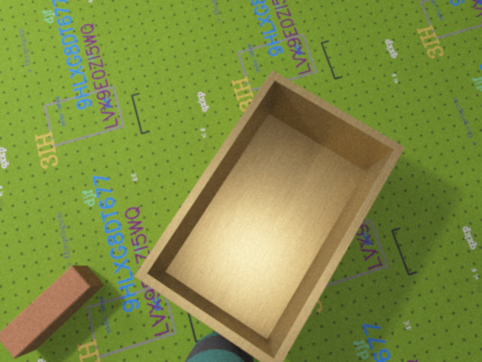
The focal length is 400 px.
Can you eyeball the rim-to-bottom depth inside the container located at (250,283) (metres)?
0.060

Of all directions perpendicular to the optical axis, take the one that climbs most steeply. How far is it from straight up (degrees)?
78

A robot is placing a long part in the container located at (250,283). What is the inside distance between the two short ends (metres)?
0.148

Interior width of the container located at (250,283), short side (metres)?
0.089

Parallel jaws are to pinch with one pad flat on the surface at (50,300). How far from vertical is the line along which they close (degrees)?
0

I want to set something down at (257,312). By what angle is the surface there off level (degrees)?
0

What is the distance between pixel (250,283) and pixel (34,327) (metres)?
0.150

